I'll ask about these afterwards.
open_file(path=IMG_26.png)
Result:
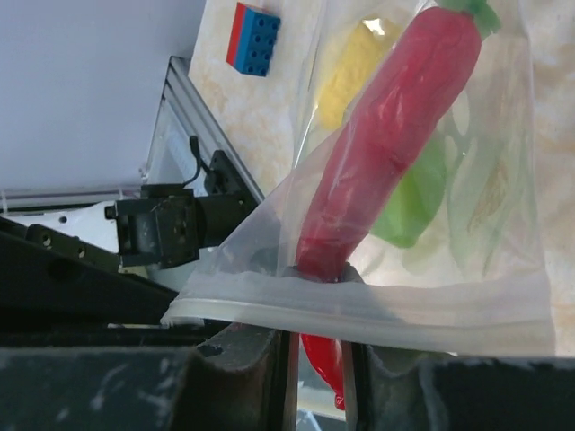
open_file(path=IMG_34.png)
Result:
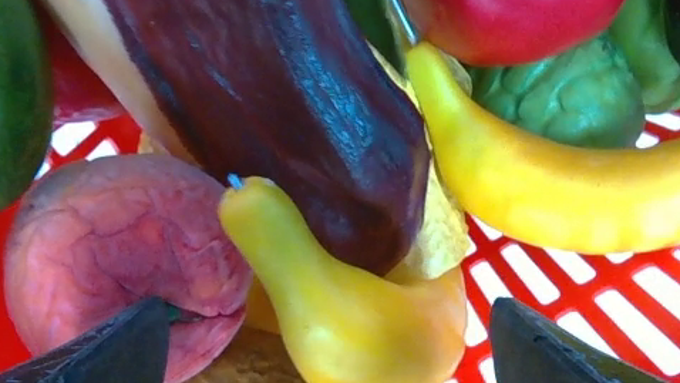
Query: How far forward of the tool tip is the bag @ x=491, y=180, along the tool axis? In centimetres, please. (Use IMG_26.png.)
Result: 10.4
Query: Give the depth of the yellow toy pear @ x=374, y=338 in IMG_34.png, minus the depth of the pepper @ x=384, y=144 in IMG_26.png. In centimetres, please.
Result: 2.9
